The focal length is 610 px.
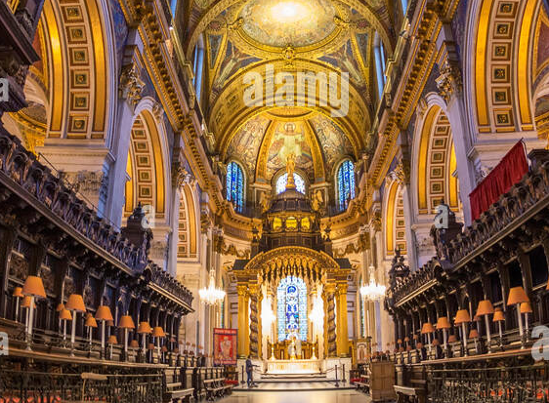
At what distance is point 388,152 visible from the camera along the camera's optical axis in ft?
87.1

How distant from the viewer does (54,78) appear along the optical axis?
15398 mm

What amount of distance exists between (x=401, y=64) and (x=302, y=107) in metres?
14.0

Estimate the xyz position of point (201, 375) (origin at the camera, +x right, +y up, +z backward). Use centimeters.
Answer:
(-208, -496, -1859)

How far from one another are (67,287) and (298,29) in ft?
62.6

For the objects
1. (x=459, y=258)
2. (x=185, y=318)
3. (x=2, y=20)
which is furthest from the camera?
(x=185, y=318)

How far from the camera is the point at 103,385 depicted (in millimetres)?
6837

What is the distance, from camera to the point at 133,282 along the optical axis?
1771 cm

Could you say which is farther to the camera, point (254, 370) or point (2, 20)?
point (254, 370)

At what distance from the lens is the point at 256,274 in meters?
36.4

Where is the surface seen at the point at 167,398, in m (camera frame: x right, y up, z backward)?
(-1.56, -2.87, -9.52)

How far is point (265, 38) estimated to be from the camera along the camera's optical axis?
29585mm

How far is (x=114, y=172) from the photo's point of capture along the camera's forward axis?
52.3ft

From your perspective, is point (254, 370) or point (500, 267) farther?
point (254, 370)

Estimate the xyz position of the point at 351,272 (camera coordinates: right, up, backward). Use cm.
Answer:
(457, -406, -3667)

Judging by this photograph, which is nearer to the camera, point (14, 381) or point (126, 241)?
point (14, 381)

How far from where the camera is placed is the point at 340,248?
1498 inches

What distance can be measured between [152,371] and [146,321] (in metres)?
8.35

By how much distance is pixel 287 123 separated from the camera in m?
38.5

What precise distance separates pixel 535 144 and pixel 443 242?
368cm

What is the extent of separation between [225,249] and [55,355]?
101ft

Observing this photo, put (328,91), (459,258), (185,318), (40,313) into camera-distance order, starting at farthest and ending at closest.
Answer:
(328,91) → (185,318) → (459,258) → (40,313)

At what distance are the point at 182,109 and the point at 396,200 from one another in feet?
35.7
